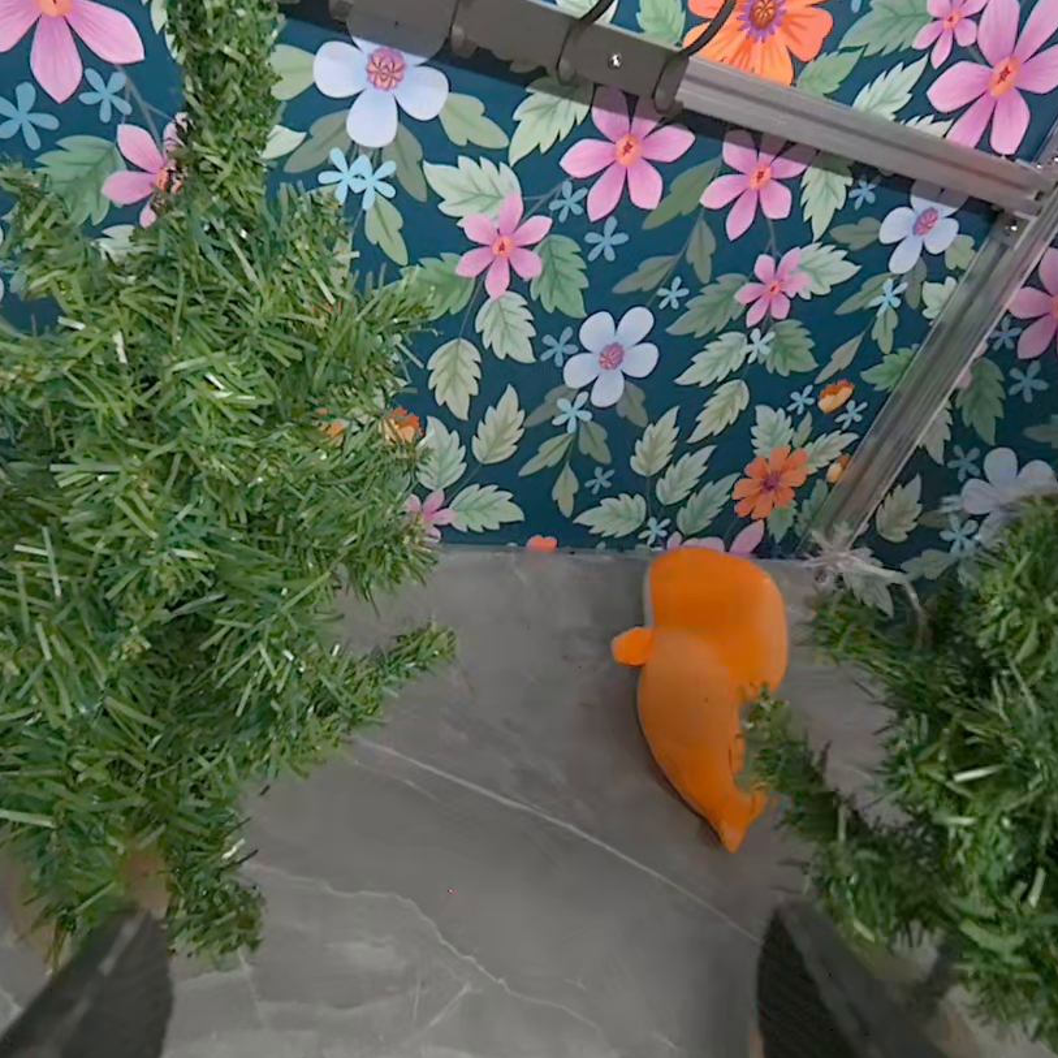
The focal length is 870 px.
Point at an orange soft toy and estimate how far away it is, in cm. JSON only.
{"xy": [707, 651], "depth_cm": 64.9}
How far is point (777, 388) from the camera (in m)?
0.82
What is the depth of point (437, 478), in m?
0.75
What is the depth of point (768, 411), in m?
0.84
